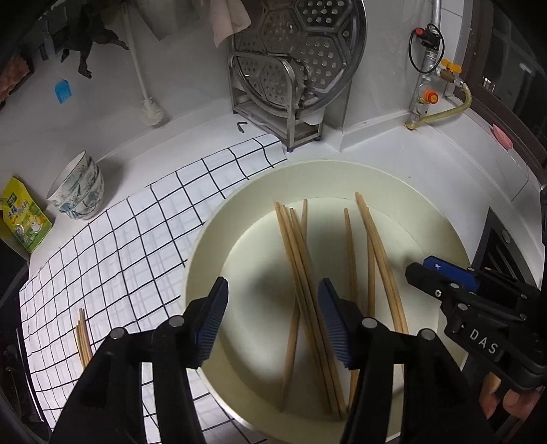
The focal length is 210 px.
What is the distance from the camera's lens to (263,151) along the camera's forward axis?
324mm

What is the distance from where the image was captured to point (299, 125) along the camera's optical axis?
0.334 meters

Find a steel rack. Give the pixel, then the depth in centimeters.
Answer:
(280, 113), 31.7 centimeters

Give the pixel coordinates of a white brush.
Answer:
[152, 111]

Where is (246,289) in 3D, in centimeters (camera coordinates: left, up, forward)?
(2.7, -6.1, 20.5)

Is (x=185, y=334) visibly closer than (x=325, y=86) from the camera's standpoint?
Yes

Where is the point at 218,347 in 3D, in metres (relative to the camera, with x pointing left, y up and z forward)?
(0.050, -0.110, 0.166)

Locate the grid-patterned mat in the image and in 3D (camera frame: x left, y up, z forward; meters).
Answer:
[137, 232], at (0.205, -0.006, 0.269)

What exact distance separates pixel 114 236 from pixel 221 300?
276 mm

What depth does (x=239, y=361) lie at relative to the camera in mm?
167

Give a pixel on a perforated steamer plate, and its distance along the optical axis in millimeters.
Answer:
(308, 51), 213 millimeters

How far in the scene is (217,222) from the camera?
0.625ft

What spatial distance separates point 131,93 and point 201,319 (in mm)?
442

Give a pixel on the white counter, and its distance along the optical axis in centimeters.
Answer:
[427,178], 33.1 centimeters

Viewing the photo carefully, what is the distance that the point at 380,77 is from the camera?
0.280 m

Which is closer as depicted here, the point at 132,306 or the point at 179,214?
the point at 132,306

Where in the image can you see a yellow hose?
(467, 99)

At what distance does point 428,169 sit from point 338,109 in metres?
0.237

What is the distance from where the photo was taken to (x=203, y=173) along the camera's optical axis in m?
0.305

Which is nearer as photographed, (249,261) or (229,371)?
(229,371)

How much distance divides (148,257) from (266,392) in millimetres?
222

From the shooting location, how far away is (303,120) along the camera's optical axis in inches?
11.74

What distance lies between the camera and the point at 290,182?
236mm
